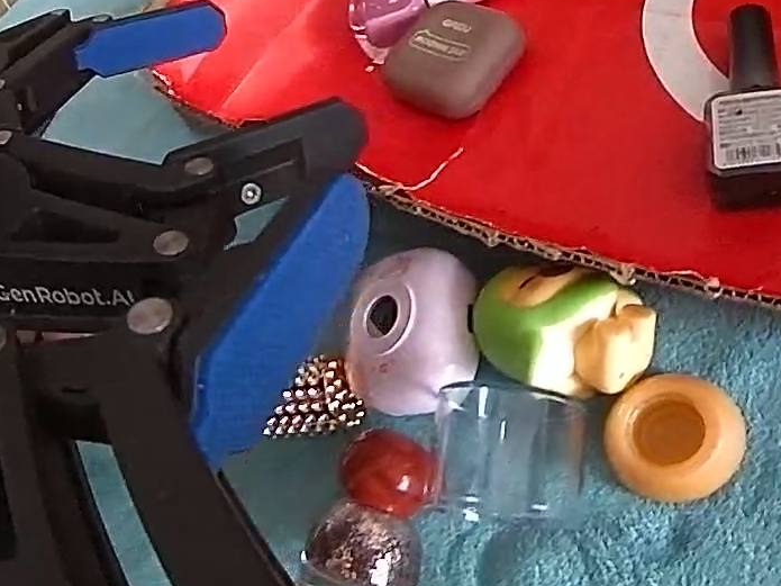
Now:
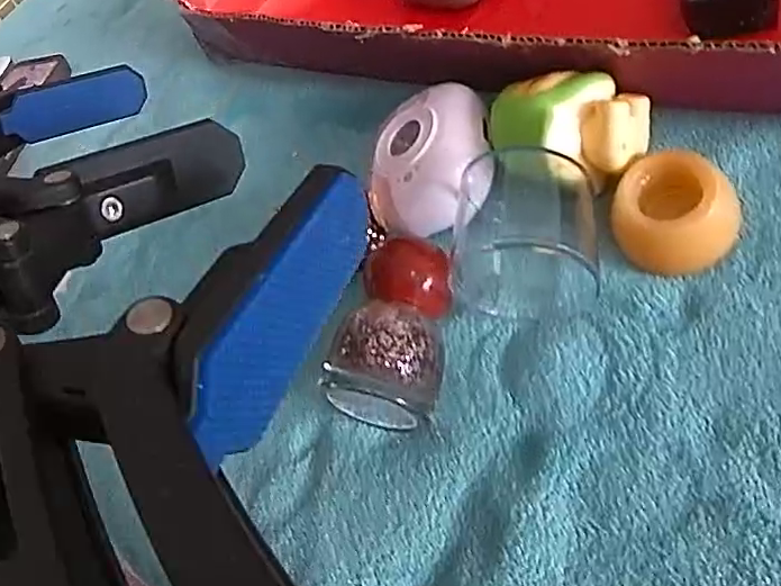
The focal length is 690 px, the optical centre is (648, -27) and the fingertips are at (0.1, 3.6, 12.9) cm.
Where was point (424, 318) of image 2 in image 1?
[400, 524]
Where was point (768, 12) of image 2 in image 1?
out of view
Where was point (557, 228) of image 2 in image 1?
[542, 457]
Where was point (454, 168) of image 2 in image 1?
[432, 374]
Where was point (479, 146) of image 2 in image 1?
[460, 351]
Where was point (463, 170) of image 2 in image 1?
[442, 383]
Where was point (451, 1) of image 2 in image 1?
[445, 110]
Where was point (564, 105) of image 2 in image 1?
[557, 327]
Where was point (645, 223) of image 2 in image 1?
[638, 462]
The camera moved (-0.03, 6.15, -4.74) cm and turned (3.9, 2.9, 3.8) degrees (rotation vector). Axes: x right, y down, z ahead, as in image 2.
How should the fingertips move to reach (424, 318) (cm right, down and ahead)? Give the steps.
In image 1: (400, 524)
Lens distortion: too large to triangulate
Depth ≈ 15.8 cm
Right of the camera ≈ -5.9 cm
Down from the camera ≈ 9.0 cm
From the fingertips = (right, down, depth) - fingertips = (-5.9, 9.0, 15.8) - (0.1, 3.6, 12.9) = (-6.0, 5.4, 2.9) cm
Would closing now pinch that exact spot? no
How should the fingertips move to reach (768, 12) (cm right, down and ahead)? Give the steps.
In image 1: out of view, so can't triangulate
Depth ≈ 24.2 cm
Right of the camera = (x - centre x) · depth / focal length = (768 - 648) · 24.2 / 690 = 4.2 cm
Down from the camera = (y - centre y) · depth / focal length = (12 - (-27)) · 24.2 / 690 = 1.4 cm
From the fingertips = (right, down, depth) - fingertips = (4.2, 1.4, 24.2) - (0.1, 3.6, 12.9) = (4.1, -2.2, 11.3) cm
Would closing now pinch that exact spot? no
